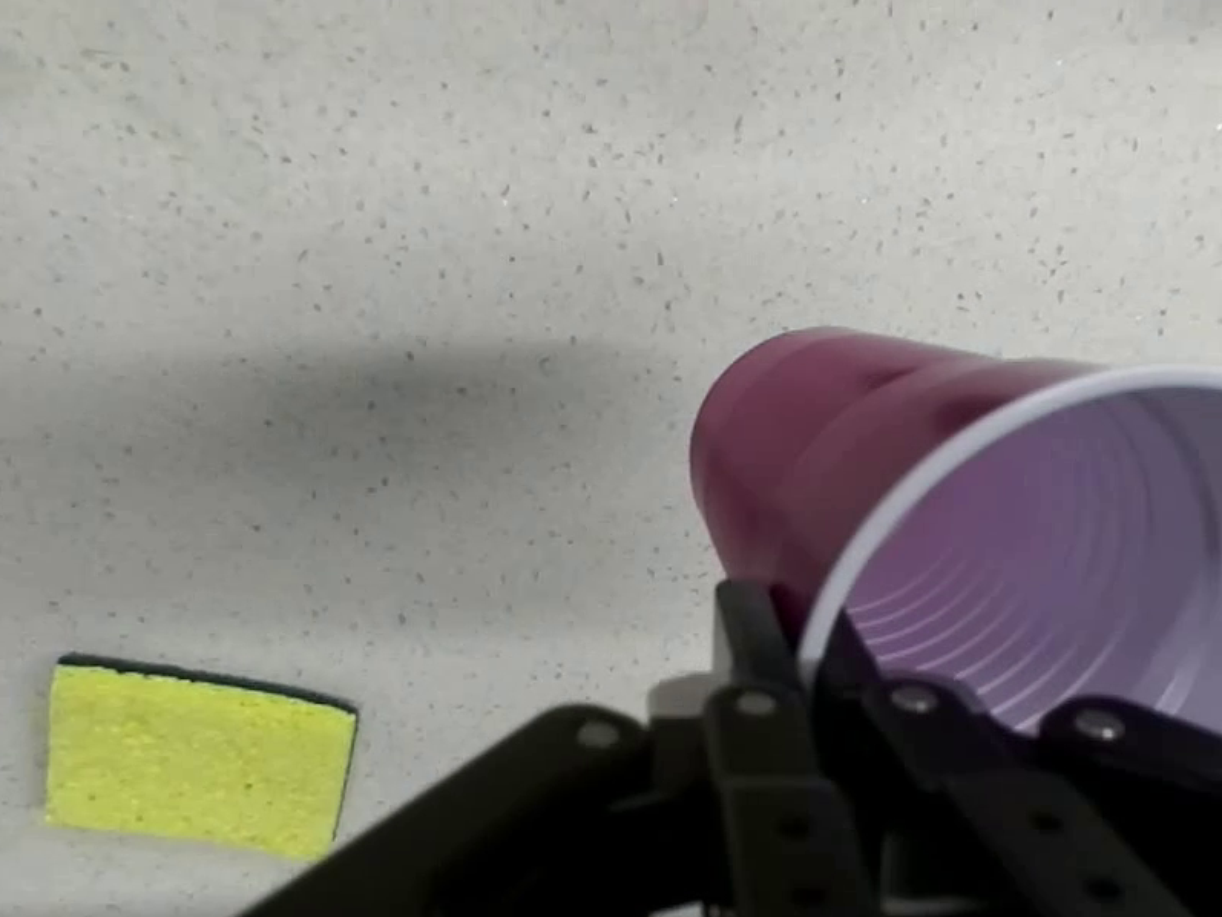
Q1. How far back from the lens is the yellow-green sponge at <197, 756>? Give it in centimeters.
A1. Approximately 42.1 cm.

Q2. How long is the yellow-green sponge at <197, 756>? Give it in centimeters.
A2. I'd guess 10.7 cm.

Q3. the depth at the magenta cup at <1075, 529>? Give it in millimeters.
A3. It's 212 mm away.

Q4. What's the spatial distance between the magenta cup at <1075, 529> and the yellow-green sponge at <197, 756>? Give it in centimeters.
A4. Around 32.5 cm.

